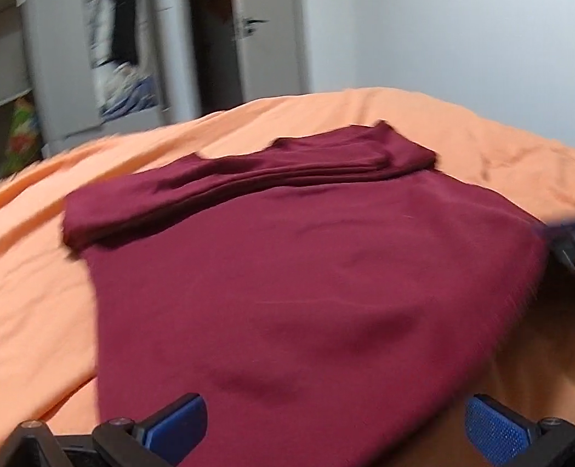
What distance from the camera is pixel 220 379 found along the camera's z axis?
0.667 ft

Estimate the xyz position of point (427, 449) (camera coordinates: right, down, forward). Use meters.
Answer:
(0.061, 0.094, 0.154)

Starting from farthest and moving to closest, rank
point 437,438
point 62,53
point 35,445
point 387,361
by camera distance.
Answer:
point 62,53
point 387,361
point 437,438
point 35,445

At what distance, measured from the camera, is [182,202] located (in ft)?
1.273

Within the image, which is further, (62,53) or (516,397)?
(62,53)

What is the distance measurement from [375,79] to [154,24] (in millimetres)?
1658

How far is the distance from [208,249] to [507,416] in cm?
26.4

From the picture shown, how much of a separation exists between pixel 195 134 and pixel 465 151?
455 millimetres

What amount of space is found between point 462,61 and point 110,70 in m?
2.370

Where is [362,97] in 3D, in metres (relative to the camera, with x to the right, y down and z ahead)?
(0.155, -0.303, 0.852)

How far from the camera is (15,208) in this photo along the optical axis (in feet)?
1.844

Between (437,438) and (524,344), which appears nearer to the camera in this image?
(437,438)

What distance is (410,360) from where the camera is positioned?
18.8 cm

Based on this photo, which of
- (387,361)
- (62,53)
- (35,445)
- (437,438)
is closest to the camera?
(35,445)

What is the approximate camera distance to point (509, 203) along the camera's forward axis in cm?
35.8

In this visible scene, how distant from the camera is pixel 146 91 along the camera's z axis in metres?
2.801

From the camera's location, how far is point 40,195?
0.591 m

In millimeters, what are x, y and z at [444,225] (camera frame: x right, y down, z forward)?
(128, -9, 320)

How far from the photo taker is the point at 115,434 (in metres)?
0.082

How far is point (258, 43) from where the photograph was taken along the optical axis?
2421 mm

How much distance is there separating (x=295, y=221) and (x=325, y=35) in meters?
3.052

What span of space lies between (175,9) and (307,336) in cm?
304.3
